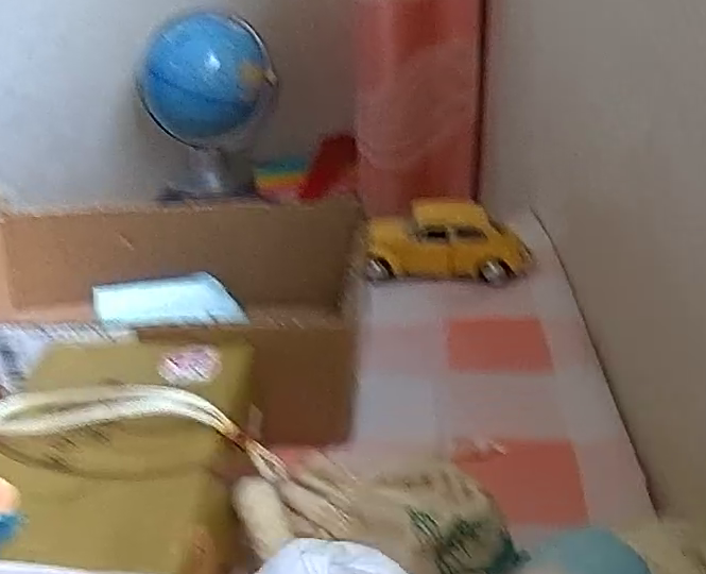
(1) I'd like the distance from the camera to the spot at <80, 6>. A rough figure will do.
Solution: 50 in
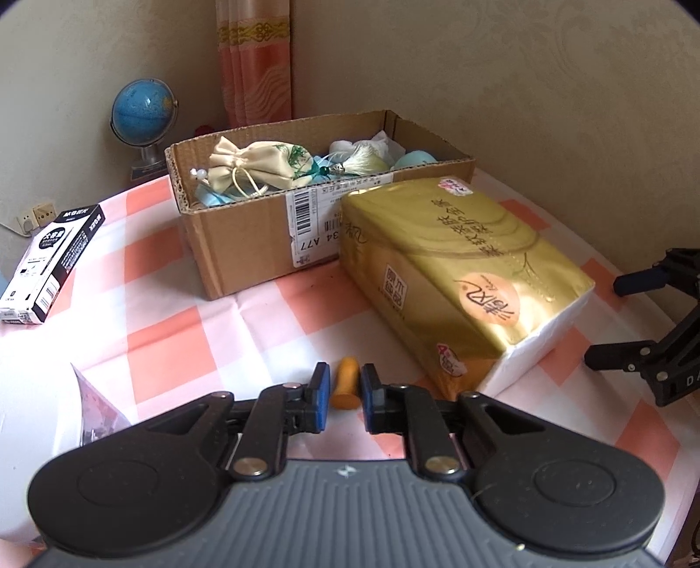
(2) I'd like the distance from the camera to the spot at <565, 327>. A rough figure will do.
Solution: 6 in
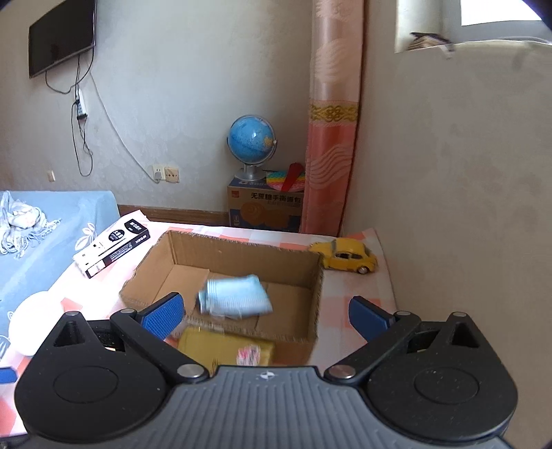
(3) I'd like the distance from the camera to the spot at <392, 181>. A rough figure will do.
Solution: 17 in
